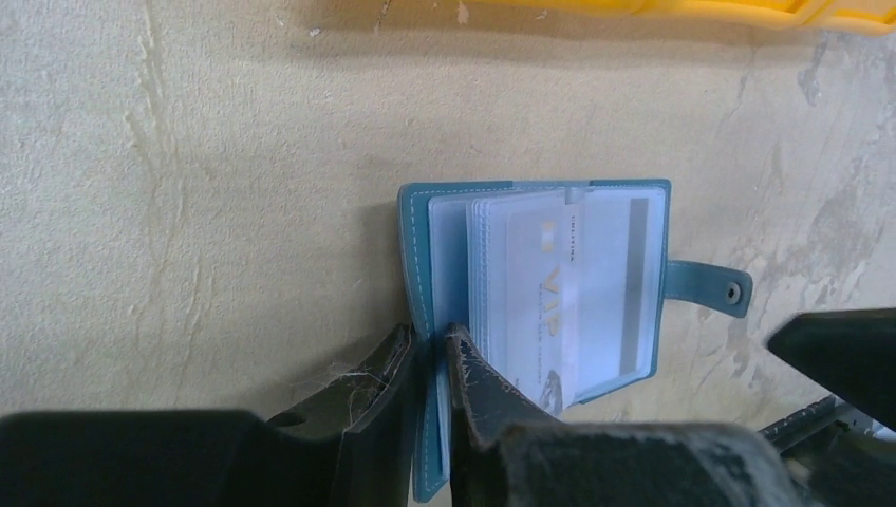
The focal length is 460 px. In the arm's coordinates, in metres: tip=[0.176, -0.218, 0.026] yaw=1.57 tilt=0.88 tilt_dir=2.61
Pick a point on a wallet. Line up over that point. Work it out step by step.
Wallet: pixel (530, 252)
Going straight down, the gripper lands at: (408, 323)
Gap right in the picture ≈ 0.039 m
Gap up in the picture ≈ 0.025 m
Picture right, in the arm's axes = (cos(yaw), sin(yaw)) = (cos(1.57), sin(1.57)) = (0.001, 1.000)
Picture up, in the arm's axes = (-sin(yaw), cos(yaw)) = (-1.000, 0.001)
Move = gap right × picture right + gap up × picture up = 0.039 × (0.001, 1.000) + 0.025 × (-1.000, 0.001) = (-0.025, 0.039) m
New position = tip + move = (0.176, -0.218) + (-0.025, 0.039) = (0.151, -0.179) m
Length of the move = √((-0.025)² + 0.039²) = 0.046 m
Already lined up (within 0.02 m)? 0.046 ≥ 0.02, so no
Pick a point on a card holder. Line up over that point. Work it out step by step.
Card holder: pixel (710, 285)
Going straight down, the gripper lands at: (408, 323)
Gap right in the picture ≈ 0.147 m
Gap up in the picture ≈ 0.005 m
Picture right, in the arm's axes = (cos(yaw), sin(yaw)) = (cos(1.57), sin(1.57)) = (0.001, 1.000)
Picture up, in the arm's axes = (-sin(yaw), cos(yaw)) = (-1.000, 0.001)
Move = gap right × picture right + gap up × picture up = 0.147 × (0.001, 1.000) + 0.005 × (-1.000, 0.001) = (-0.005, 0.147) m
New position = tip + move = (0.176, -0.218) + (-0.005, 0.147) = (0.171, -0.071) m
Length of the move = √((-0.005)² + 0.147²) = 0.147 m
Already lined up (within 0.02 m)? 0.147 ≥ 0.02, so no
